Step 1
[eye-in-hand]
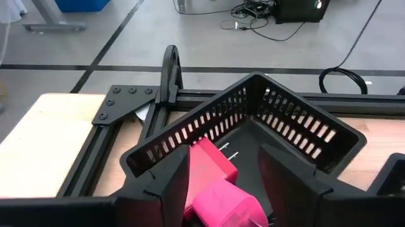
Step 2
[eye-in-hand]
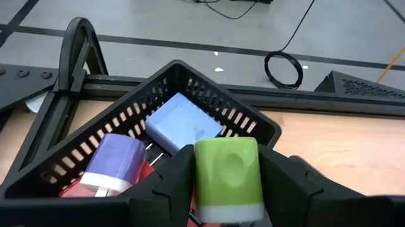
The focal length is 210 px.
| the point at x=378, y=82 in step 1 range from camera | 1.43 m. |
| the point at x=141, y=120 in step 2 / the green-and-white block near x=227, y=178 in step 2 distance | 0.12 m. |
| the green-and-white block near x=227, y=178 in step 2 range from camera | 0.08 m. |
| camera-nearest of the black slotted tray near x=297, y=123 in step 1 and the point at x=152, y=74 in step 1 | The black slotted tray near x=297, y=123 in step 1. |
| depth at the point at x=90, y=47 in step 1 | 1.96 m. |
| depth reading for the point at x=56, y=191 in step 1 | 0.19 m. |
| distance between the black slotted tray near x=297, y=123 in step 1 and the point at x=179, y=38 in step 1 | 1.95 m. |
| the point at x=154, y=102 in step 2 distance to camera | 0.18 m. |
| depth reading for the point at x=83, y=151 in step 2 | 0.14 m. |
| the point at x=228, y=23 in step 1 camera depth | 2.10 m. |
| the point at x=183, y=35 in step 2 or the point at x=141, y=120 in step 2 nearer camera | The point at x=141, y=120 in step 2. |
